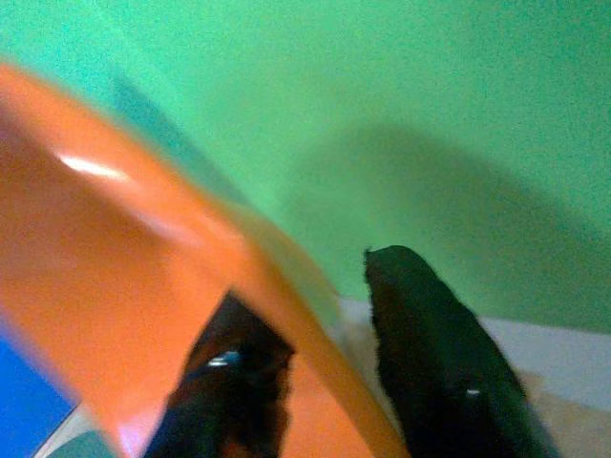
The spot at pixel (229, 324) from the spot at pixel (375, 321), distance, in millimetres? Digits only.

29

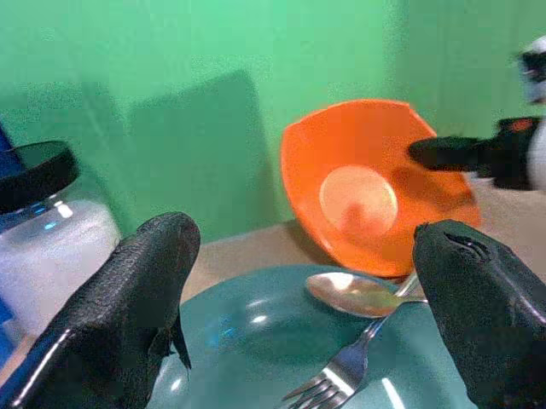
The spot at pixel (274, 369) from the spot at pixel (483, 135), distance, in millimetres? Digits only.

370

